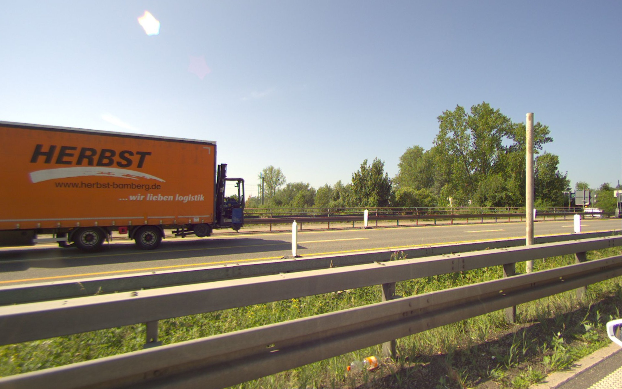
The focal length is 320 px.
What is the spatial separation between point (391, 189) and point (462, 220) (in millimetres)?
8014

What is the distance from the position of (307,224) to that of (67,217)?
13.5 m

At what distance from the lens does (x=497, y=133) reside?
176 ft

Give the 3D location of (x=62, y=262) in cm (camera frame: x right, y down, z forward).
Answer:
(-732, 184, 929)

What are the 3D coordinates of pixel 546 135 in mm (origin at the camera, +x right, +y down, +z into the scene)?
(34255, -8604, 46930)

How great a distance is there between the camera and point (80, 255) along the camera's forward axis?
10.3 m

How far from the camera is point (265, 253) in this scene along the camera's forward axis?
11.0m

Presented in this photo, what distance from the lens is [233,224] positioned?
44.1ft

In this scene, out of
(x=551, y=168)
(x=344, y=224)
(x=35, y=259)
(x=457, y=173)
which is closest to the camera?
(x=35, y=259)

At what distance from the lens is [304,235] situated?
52.5 ft

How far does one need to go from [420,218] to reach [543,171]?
2949 cm

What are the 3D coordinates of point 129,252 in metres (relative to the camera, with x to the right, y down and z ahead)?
(-6.33, 1.82, 10.98)

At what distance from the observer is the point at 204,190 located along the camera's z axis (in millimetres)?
12674

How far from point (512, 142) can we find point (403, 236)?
44233 millimetres

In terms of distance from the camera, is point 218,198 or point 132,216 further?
point 218,198

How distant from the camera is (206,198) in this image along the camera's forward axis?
41.7 feet

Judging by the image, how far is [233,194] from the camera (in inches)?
522

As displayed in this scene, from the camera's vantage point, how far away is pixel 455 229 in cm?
1935

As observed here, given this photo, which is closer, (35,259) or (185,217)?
(35,259)

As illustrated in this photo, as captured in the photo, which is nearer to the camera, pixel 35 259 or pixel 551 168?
pixel 35 259

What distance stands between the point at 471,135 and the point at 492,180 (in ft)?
51.3

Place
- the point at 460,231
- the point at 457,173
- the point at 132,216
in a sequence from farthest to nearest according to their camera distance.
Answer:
the point at 457,173 → the point at 460,231 → the point at 132,216

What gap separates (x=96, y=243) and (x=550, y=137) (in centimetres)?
5603
